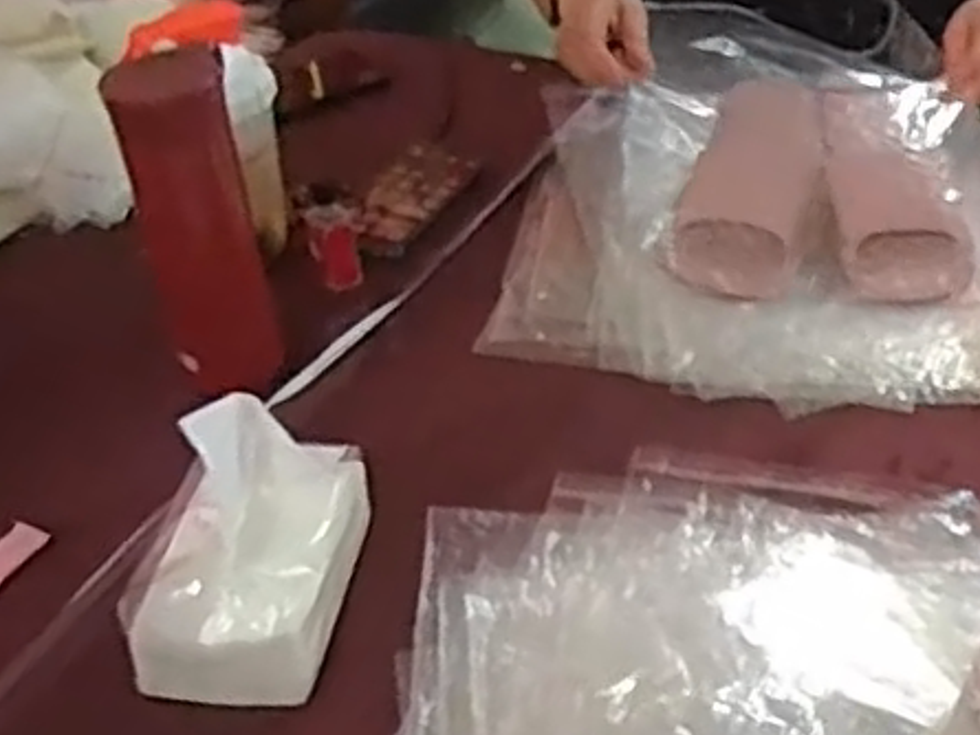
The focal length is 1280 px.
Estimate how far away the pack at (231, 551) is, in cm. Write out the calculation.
Edges: (255, 396), (157, 699)
Actual span: about 16.5 cm
Span in the image = sqrt((255 - 157)^2 + (699 - 396)^2) = 318 px
Depth = focal length * actual span / span in the image = 1280 * 16.5 / 318 = 66.4 cm
